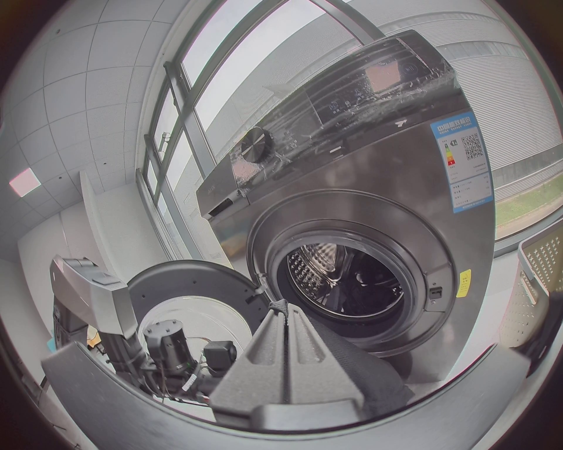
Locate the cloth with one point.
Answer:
(364, 364)

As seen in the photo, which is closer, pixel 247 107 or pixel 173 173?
pixel 247 107

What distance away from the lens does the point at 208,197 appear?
375 millimetres

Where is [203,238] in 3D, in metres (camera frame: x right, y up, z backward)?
(-1.136, -0.197, -2.051)

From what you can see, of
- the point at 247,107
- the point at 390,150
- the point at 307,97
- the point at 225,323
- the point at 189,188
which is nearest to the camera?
the point at 390,150

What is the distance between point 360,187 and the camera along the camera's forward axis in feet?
0.599

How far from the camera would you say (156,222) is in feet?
9.277

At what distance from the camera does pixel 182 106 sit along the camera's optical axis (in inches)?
45.56

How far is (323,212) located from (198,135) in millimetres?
1553

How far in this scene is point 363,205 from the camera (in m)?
0.192

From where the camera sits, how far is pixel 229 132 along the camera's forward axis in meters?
1.099

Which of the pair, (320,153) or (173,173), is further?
(173,173)

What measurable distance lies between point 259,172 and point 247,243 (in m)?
0.180

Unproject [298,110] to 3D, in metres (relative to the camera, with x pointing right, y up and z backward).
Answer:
(0.023, 0.160, -0.182)

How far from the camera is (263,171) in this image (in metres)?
0.245

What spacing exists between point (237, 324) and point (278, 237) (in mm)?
254

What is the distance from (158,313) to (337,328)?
45.7cm

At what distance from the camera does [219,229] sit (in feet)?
1.344
